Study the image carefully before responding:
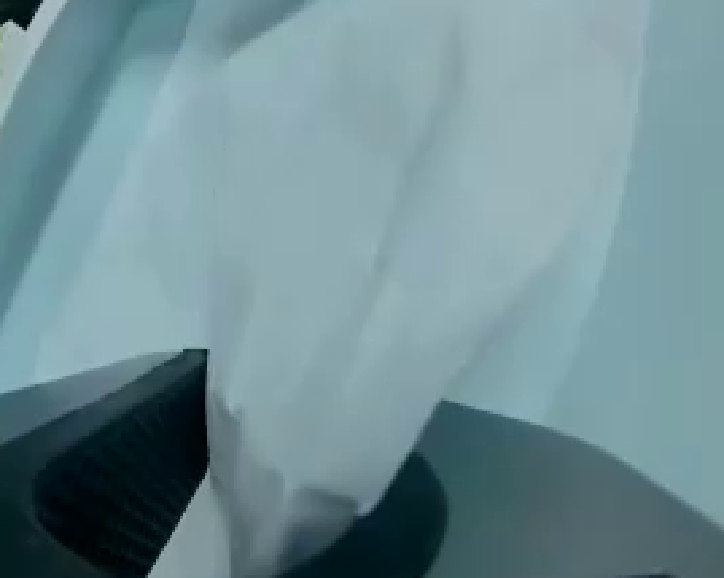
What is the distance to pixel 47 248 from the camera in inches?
7.43

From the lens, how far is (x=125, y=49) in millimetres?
170

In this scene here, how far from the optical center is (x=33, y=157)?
0.530 ft

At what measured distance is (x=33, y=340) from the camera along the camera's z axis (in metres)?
0.187

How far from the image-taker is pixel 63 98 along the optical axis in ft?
0.521

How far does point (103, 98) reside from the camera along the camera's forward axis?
17.5 centimetres

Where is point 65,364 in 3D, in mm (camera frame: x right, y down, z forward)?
(-142, 48, 177)

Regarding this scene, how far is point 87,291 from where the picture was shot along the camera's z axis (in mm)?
177

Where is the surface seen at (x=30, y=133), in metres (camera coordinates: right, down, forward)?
(-0.168, -0.071, 0.152)

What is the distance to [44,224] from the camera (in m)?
0.189

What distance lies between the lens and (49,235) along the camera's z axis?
7.43 inches
